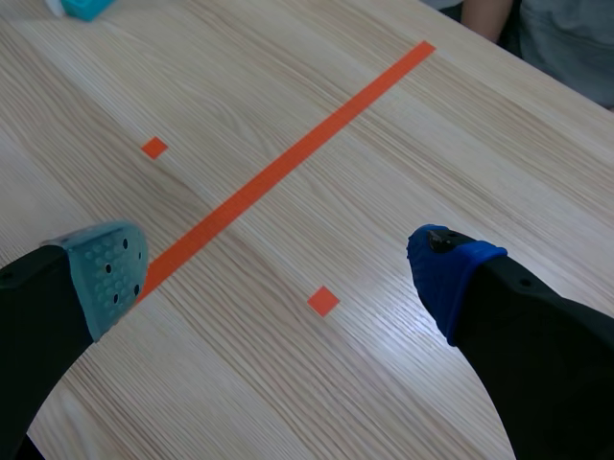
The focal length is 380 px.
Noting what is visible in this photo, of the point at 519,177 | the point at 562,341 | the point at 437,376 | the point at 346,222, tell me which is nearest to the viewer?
the point at 562,341

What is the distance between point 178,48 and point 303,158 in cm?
20.4

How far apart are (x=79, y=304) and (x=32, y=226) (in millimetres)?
287

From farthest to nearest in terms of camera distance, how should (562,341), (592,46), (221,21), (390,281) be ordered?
(592,46) > (221,21) > (390,281) > (562,341)

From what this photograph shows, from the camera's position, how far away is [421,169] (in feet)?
1.230

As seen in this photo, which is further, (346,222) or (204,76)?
(204,76)

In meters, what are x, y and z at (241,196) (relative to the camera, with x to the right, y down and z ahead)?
(-0.065, -0.029, 0.344)

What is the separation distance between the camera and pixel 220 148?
0.366m

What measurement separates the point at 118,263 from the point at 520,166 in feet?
1.304

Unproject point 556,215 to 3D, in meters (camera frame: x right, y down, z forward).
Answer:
(0.240, -0.013, 0.364)

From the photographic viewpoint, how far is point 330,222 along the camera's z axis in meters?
0.341

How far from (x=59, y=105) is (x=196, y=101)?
13.6 centimetres

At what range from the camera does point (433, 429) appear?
0.899 feet

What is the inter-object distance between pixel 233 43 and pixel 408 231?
0.294 metres

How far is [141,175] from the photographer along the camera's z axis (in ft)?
1.134

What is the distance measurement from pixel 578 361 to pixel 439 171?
1.093ft

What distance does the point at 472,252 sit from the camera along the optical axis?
9.1cm

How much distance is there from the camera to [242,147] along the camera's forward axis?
0.369 meters

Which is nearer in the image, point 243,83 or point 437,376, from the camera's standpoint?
point 437,376

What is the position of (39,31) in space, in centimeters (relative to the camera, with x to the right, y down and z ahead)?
(-30.7, -22.2, 41.7)

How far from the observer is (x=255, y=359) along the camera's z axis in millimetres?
285

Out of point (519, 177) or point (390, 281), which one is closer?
point (390, 281)

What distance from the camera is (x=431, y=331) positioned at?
1.002 ft
